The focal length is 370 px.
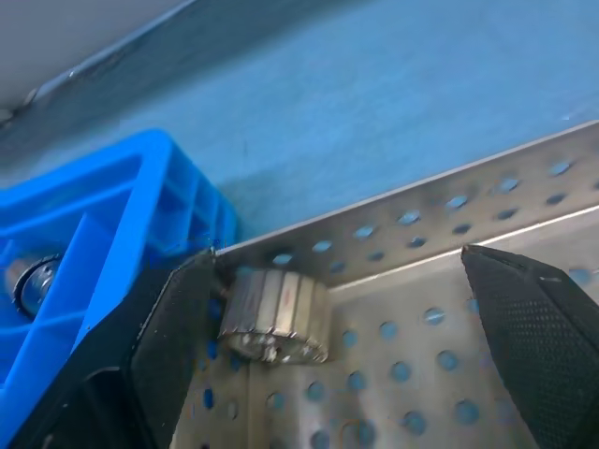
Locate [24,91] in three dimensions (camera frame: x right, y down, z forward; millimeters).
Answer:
(-369, -186, 486)

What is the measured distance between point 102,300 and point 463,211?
113 mm

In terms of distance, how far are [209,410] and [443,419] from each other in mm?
70

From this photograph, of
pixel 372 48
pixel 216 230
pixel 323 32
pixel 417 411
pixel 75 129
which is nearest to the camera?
pixel 417 411

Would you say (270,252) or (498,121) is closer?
(270,252)

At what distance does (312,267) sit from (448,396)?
59 mm

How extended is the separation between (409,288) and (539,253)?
45 mm

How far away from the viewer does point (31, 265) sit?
16.7 centimetres

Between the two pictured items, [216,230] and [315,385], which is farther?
[216,230]

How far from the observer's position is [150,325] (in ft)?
0.214

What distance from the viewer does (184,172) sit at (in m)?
0.150

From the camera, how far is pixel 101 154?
0.161 m

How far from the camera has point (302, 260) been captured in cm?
13.0

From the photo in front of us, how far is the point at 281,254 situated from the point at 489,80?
0.473 ft

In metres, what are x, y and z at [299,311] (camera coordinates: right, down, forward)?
(0.000, 0.026, 0.118)

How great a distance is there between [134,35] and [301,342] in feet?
1.622

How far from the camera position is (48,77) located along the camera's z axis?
1.570ft

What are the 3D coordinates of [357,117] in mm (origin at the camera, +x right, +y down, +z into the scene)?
(33, -63, 208)

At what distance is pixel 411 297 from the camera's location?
134 millimetres

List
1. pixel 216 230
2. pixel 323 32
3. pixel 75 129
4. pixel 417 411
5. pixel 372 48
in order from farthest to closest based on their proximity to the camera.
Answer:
pixel 75 129 > pixel 323 32 > pixel 372 48 > pixel 216 230 > pixel 417 411

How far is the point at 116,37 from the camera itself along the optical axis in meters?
0.459

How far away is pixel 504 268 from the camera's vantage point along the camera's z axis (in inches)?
3.28

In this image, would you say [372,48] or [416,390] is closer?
[416,390]
